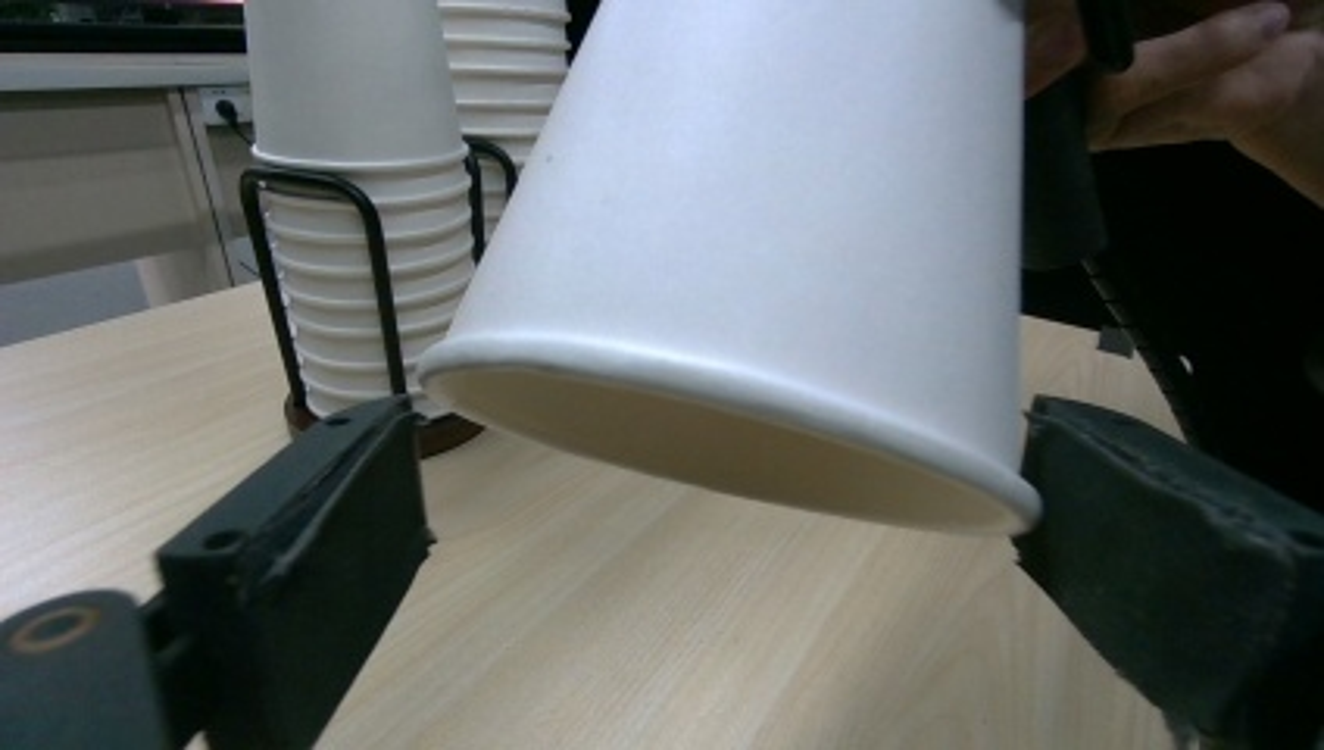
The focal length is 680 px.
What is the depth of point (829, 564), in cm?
26.5
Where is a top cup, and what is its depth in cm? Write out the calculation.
Location: (348, 54)
Endpoints: (251, 84), (448, 84)
Size in the image = 448 - 251 = 197 px
Physical size ~ 7.3 cm
Distance from the camera = focal length * physical size / size in the image = 680 * 7.3 / 197 = 25.2 cm
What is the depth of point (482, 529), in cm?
27.5
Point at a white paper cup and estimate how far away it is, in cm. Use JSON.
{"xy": [747, 339], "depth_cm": 7.7}
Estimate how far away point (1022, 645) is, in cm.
23.3
